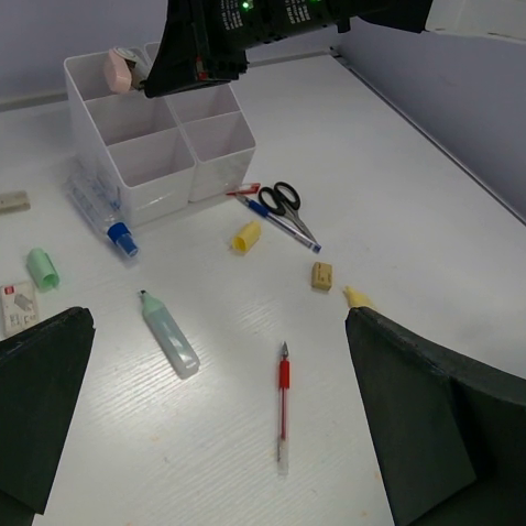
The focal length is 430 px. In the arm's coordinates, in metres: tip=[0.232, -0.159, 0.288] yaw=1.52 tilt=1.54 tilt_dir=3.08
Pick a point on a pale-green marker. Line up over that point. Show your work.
Pale-green marker: at (164, 328)
Going straight down, the gripper lands at: (161, 481)
Gap right in the image ≈ -0.012 m
Gap up in the image ≈ 0.142 m
Image right, in the arm's axes = (cos(yaw), sin(yaw)) = (cos(1.52), sin(1.52)) = (0.051, 0.999)
Image up, in the arm's axes = (-sin(yaw), cos(yaw)) = (-0.999, 0.051)
Move = gap right × image right + gap up × image up = -0.012 × (0.051, 0.999) + 0.142 × (-0.999, 0.051) = (-0.142, -0.005) m
Goal = tip + move = (0.232, -0.159) + (-0.142, -0.005) = (0.090, -0.164) m
Distance to move = √((-0.142)² + (-0.005)²) = 0.142 m
Lined up before the move (within 0.02 m)? 0.142 ≥ 0.02, so no
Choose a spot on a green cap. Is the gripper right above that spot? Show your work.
Green cap: at (40, 266)
Going straight down, the gripper lands at: (161, 481)
Gap right in the image ≈ -0.145 m
Gap up in the image ≈ 0.192 m
Image right, in the arm's axes = (cos(yaw), sin(yaw)) = (cos(1.52), sin(1.52)) = (0.051, 0.999)
Image up, in the arm's axes = (-sin(yaw), cos(yaw)) = (-0.999, 0.051)
Move = gap right × image right + gap up × image up = -0.145 × (0.051, 0.999) + 0.192 × (-0.999, 0.051) = (-0.199, -0.135) m
Goal = tip + move = (0.232, -0.159) + (-0.199, -0.135) = (0.033, -0.294) m
Distance to move = √((-0.199)² + (-0.135)²) = 0.240 m
Lined up (within 0.02 m)? 0.240 ≥ 0.02, so no
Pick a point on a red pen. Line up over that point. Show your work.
Red pen: at (284, 366)
Going straight down, the gripper lands at: (161, 481)
Gap right in the image ≈ 0.116 m
Gap up in the image ≈ 0.113 m
Image right, in the arm's axes = (cos(yaw), sin(yaw)) = (cos(1.52), sin(1.52)) = (0.051, 0.999)
Image up, in the arm's axes = (-sin(yaw), cos(yaw)) = (-0.999, 0.051)
Move = gap right × image right + gap up × image up = 0.116 × (0.051, 0.999) + 0.113 × (-0.999, 0.051) = (-0.107, 0.122) m
Goal = tip + move = (0.232, -0.159) + (-0.107, 0.122) = (0.125, -0.037) m
Distance to move = √((-0.107)² + 0.122²) = 0.162 m
Lined up before the move (within 0.02 m)? 0.162 ≥ 0.02, so no
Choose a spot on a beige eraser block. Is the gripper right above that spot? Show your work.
Beige eraser block: at (321, 277)
Going straight down, the gripper lands at: (161, 481)
Gap right in the image ≈ 0.171 m
Gap up in the image ≈ 0.232 m
Image right, in the arm's axes = (cos(yaw), sin(yaw)) = (cos(1.52), sin(1.52)) = (0.051, 0.999)
Image up, in the arm's axes = (-sin(yaw), cos(yaw)) = (-0.999, 0.051)
Move = gap right × image right + gap up × image up = 0.171 × (0.051, 0.999) + 0.232 × (-0.999, 0.051) = (-0.223, 0.183) m
Goal = tip + move = (0.232, -0.159) + (-0.223, 0.183) = (0.009, 0.024) m
Distance to move = √((-0.223)² + 0.183²) = 0.288 m
Lined up (within 0.02 m)? 0.288 ≥ 0.02, so no
